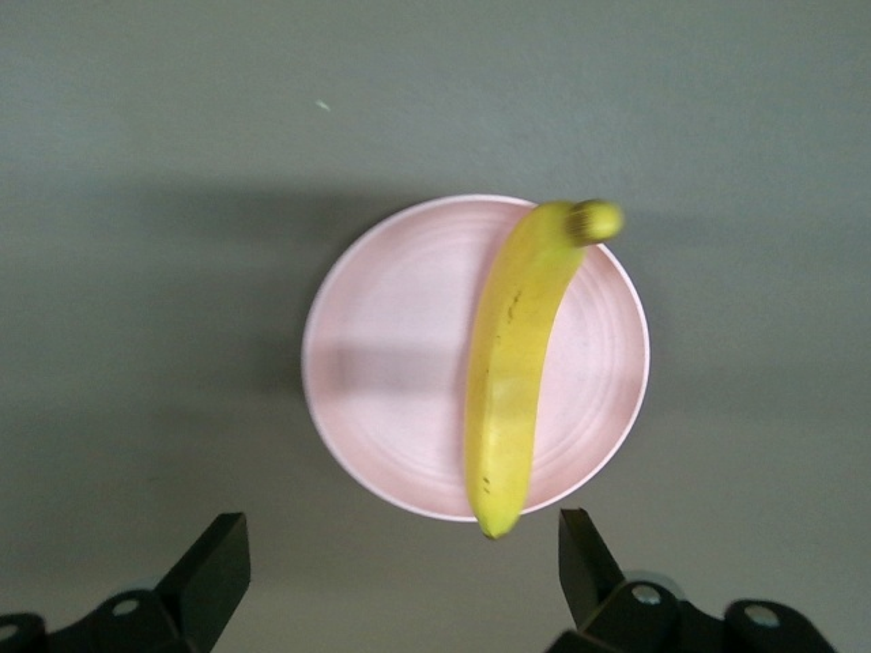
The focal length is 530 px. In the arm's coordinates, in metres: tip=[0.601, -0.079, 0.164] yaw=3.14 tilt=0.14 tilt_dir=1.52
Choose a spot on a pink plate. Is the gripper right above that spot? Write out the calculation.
Pink plate: pixel (388, 325)
Where the gripper would land: (419, 361)
Gap right in the picture ~ -0.017 m
Gap up in the picture ~ 0.023 m
Picture right, in the arm's axes = (cos(yaw), sin(yaw)) = (cos(3.14), sin(3.14)) = (-1.000, 0.002)
Picture up, in the arm's axes = (-sin(yaw), cos(yaw)) = (-0.002, -1.000)
Move = gap right * picture right + gap up * picture up = -0.017 * (-1.000, 0.002) + 0.023 * (-0.002, -1.000) = (0.017, -0.023) m
New position = tip + move = (0.601, -0.079) + (0.017, -0.023) = (0.618, -0.102) m
Distance to move = sqrt(0.017**2 + (-0.023)**2) = 0.029 m
Lined up (within 0.02 m)? 0.029 >= 0.02, so no
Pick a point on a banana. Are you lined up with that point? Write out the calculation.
Banana: pixel (539, 257)
Where the gripper would land: (419, 361)
Gap right in the picture ~ 0.067 m
Gap up in the picture ~ 0.063 m
Picture right, in the arm's axes = (cos(yaw), sin(yaw)) = (cos(3.14), sin(3.14)) = (-1.000, 0.002)
Picture up, in the arm's axes = (-sin(yaw), cos(yaw)) = (-0.002, -1.000)
Move = gap right * picture right + gap up * picture up = 0.067 * (-1.000, 0.002) + 0.063 * (-0.002, -1.000) = (-0.067, -0.063) m
New position = tip + move = (0.601, -0.079) + (-0.067, -0.063) = (0.534, -0.142) m
Distance to move = sqrt((-0.067)**2 + (-0.063)**2) = 0.092 m
Lined up (within 0.02 m)? 0.092 >= 0.02, so no
